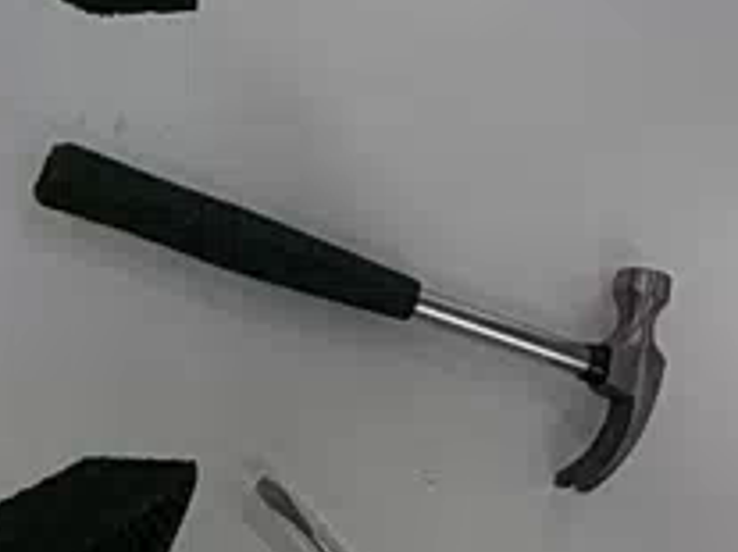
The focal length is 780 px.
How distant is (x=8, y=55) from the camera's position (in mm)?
279

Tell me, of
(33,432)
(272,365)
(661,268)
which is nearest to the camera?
(33,432)

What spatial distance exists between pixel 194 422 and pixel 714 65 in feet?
0.953

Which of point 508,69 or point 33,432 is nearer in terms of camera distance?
point 33,432

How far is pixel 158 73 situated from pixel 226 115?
0.091 ft

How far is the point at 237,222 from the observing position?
27.7cm

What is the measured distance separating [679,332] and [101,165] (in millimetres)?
250

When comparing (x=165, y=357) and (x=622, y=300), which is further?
(x=622, y=300)

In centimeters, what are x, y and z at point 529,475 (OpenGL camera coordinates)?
(6.7, -8.3, -31.8)

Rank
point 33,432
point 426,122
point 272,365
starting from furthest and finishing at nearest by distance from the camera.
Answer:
point 426,122 > point 272,365 > point 33,432

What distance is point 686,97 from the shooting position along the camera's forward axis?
1.168 ft

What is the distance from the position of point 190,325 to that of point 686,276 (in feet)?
0.720

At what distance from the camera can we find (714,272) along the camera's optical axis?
352 millimetres

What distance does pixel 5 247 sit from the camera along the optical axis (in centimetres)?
27.4

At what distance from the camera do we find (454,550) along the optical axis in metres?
0.306

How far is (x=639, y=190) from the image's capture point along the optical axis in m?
0.344

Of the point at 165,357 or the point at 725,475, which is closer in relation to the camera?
the point at 165,357

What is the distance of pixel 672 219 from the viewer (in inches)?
13.68

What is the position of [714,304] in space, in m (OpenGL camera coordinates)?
(0.165, -0.014, -0.350)

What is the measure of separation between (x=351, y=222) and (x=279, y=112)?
50 mm

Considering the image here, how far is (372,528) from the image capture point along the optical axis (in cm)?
29.9

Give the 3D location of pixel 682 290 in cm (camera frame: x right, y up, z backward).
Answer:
(14.7, -0.7, -34.6)

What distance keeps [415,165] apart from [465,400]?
0.098 m
